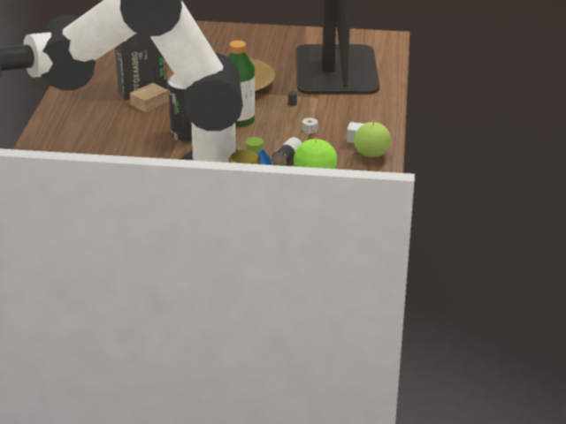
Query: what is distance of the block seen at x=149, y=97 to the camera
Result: Maybe 239 cm.
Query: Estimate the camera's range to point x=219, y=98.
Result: Depth: 204 cm.
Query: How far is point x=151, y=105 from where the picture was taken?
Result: The camera is 240 cm from point x=151, y=105.
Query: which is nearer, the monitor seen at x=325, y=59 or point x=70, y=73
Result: Pretty sure it's point x=70, y=73.
